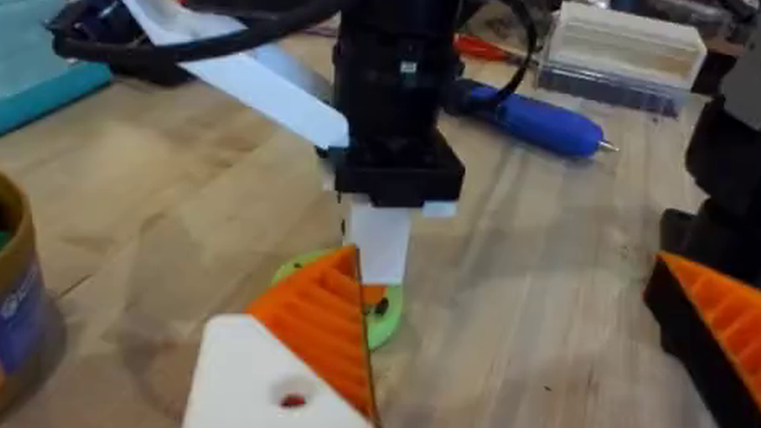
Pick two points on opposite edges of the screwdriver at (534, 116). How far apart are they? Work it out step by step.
True size ≈ 4.4 cm
Edges: (527, 141), (540, 101)
Size in pixels = √((540 − 527)² + (141 − 101)²) = 42 px
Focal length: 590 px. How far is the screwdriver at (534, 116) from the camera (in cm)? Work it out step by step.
Depth = focal length × true size / size in pixels = 590 × 4.4 / 42 = 61.8 cm
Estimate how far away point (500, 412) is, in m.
0.352
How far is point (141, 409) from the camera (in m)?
0.323
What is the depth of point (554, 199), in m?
0.559
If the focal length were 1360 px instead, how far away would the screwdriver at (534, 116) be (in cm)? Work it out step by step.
Depth = focal length × true size / size in pixels = 1360 × 4.4 / 42 = 142.5 cm
